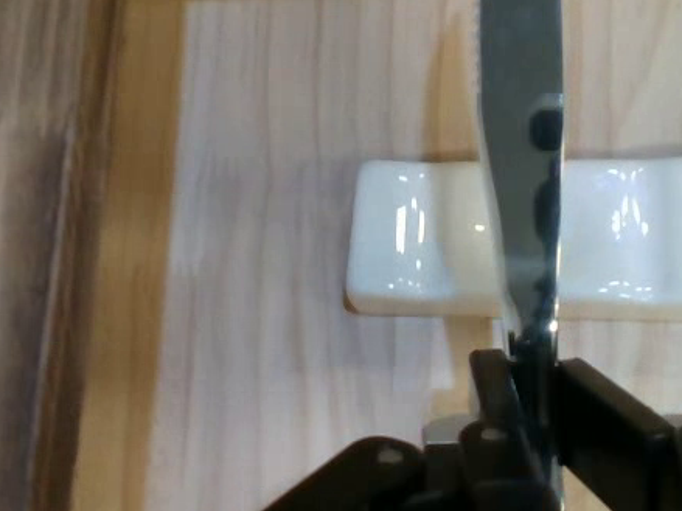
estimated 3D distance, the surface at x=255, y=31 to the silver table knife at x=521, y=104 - 16cm
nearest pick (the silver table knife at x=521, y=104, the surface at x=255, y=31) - the silver table knife at x=521, y=104
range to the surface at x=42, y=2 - 20cm
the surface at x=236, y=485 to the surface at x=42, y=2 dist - 15cm
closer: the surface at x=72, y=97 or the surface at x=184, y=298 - the surface at x=72, y=97
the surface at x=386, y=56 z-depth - 30cm
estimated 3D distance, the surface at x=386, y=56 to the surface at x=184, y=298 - 10cm
